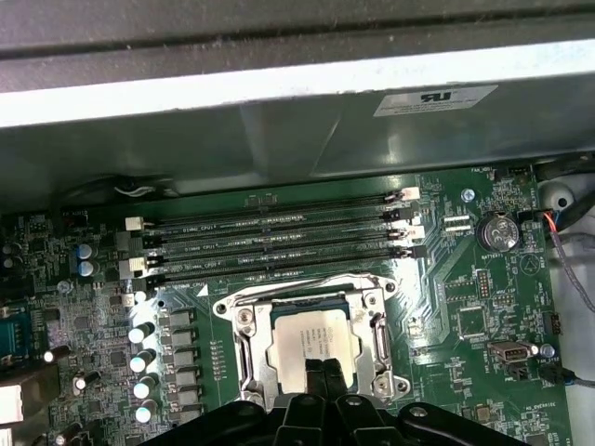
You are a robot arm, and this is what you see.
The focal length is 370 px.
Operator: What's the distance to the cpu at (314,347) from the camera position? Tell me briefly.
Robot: Seen from the camera, the cpu at (314,347) lies at a depth of 194 millimeters.
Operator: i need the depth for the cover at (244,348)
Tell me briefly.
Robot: From where the picture was taken, the cover at (244,348) is about 195 millimeters away.
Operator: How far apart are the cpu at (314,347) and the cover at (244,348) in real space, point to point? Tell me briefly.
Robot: The estimated distance from the cover at (244,348) to the cpu at (314,347) is 38 millimeters.
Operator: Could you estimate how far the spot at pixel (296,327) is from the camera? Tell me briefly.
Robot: The estimated depth of the spot at pixel (296,327) from the camera is 194 millimeters.
